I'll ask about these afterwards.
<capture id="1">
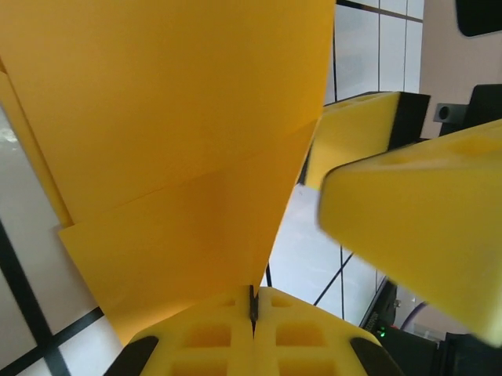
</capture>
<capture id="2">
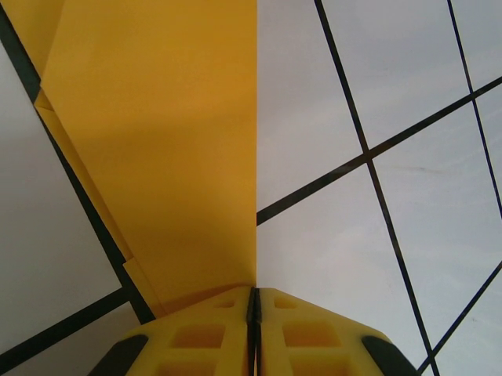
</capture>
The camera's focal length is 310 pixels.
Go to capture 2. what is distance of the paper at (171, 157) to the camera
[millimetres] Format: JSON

{"value_mm": 81}

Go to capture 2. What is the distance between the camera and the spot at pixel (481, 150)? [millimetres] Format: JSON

{"value_mm": 177}

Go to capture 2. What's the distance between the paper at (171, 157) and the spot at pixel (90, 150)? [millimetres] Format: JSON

{"value_mm": 19}

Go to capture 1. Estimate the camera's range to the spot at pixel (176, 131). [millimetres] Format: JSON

{"value_mm": 100}

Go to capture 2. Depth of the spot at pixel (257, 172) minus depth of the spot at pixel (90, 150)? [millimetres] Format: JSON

{"value_mm": 24}

